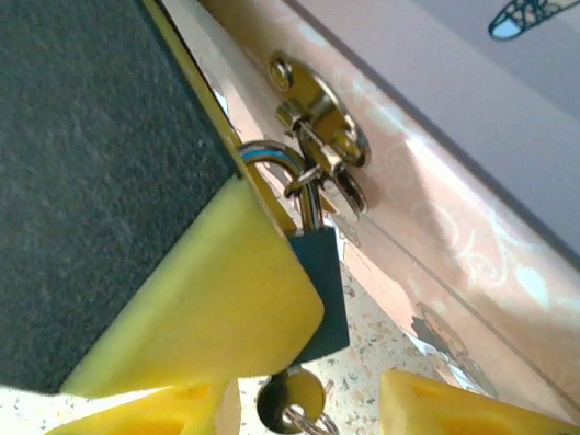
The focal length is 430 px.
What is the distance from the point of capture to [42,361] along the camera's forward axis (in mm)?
52

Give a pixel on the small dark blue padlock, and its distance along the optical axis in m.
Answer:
(323, 277), 0.086 m

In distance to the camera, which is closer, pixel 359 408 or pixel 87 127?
pixel 87 127

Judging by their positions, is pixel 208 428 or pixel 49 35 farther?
pixel 208 428

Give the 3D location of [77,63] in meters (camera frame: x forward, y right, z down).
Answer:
(0.046, -0.022, -0.016)

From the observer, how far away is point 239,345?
0.073 m

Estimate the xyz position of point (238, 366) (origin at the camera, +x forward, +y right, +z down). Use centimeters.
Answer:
(7.7, -0.9, 2.7)

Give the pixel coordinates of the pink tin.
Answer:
[476,184]

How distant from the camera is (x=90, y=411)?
0.171 m

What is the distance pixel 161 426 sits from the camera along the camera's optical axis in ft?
0.236

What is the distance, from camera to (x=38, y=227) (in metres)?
0.048

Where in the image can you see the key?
[292,399]

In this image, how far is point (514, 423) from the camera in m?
0.065

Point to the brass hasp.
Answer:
[317,128]

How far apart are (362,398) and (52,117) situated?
13.7 centimetres

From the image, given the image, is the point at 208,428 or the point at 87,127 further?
the point at 208,428

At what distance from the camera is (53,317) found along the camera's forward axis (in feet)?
0.167

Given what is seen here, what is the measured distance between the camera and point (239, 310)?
0.213 ft

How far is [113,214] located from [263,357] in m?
0.044

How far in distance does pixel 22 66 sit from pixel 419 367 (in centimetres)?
14.3

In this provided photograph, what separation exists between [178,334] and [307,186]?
0.041m
